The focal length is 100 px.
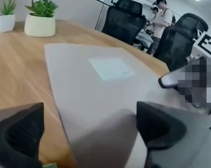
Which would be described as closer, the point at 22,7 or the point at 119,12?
the point at 22,7

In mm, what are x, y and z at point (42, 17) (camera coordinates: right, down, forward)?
(-214, -218, 227)

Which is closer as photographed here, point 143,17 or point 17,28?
point 17,28

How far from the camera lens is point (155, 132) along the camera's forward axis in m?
0.071

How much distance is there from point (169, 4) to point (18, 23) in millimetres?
5219

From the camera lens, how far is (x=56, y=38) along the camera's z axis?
0.305m

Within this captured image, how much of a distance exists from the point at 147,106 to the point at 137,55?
0.473 meters

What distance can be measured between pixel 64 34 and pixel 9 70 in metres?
0.300

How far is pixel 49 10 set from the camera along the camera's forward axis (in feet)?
0.775

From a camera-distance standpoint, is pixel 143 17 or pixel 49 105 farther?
pixel 143 17

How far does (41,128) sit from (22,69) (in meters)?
0.158

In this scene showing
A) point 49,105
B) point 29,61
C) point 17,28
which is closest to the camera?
point 49,105

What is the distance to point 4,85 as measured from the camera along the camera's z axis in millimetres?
119

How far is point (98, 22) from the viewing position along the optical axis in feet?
3.577

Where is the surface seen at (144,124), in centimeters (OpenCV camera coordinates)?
(3.5, 3.7, 8.7)

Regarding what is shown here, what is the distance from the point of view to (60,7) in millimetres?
452

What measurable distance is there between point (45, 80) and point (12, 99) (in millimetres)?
71

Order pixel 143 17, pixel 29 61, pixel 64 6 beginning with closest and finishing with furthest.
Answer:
1. pixel 29 61
2. pixel 64 6
3. pixel 143 17

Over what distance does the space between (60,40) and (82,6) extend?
1.957ft

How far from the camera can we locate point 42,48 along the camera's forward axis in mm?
234

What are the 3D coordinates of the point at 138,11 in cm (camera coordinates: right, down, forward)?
(42.8, -82.2, 89.6)

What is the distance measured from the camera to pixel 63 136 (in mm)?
125

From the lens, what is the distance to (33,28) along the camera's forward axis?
23.6 centimetres
